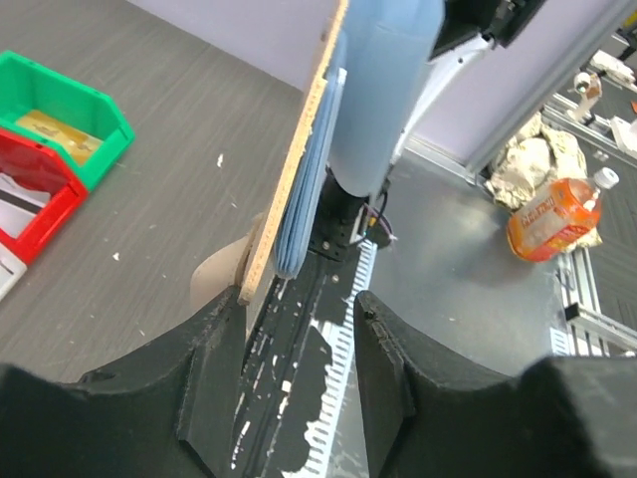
Q1. At what distance from the camera does the spot at pixel (192, 49) appear? Roughly is fine. Tell me briefly.
A1. Looks like 812 mm.

Q2. Camera-to-spot at pixel (51, 114) range? Roughly is fine. Tell me briefly.
A2. Roughly 592 mm.

Q3. What is the distance between the camera and the spot at pixel (622, 203)? Roughly is fine. Tell me briefly.
A3. It's 2890 mm away.

Q4. For this image, determine the depth of the spot at pixel (631, 236). Roughly is fine. Tell me briefly.
A4. The depth is 2683 mm.

Q5. Say which is nearer to the lens: the spot at pixel (301, 74) or the spot at pixel (555, 340). Tell me briefly.
A5. the spot at pixel (555, 340)

Q6. Is the spot at pixel (294, 101) less than 1000 mm out from the lens? (Y/N)
A6. Y

